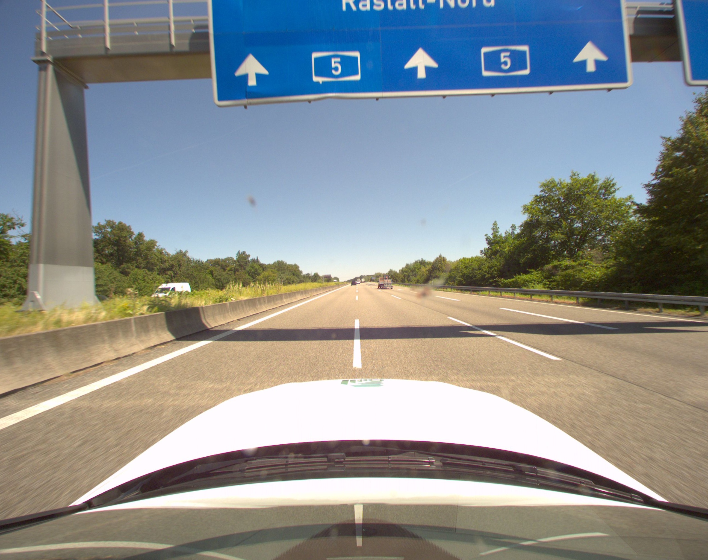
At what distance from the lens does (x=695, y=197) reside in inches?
510

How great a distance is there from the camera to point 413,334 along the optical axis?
25.0ft

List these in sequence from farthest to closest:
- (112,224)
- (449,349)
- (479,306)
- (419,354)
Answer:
(112,224), (479,306), (449,349), (419,354)

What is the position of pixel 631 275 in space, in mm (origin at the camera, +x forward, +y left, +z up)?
(14307, -14709, 143)

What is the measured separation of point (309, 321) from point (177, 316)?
4298 mm

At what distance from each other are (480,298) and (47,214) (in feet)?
74.6

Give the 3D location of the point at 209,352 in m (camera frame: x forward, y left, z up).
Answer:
(5.88, 3.33, -1.62)

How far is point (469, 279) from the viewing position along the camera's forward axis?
33.0m

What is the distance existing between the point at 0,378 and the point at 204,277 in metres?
69.1

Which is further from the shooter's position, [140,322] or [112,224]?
[112,224]

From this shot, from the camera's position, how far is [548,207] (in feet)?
86.5

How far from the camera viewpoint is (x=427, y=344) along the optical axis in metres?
6.23

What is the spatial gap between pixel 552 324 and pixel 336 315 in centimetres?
819

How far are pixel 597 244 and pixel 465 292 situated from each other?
37.3 ft

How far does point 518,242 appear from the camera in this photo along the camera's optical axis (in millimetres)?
32279

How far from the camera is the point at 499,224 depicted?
3360 cm

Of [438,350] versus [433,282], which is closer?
[438,350]

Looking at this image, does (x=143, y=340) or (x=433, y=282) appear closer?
(x=143, y=340)

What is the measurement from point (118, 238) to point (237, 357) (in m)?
68.7

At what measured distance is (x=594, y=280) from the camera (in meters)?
16.8

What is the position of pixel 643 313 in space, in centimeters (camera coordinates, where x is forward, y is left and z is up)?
(1070, -1150, -140)

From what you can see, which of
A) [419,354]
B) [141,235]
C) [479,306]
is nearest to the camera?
[419,354]

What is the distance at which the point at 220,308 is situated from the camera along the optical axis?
9.85 m
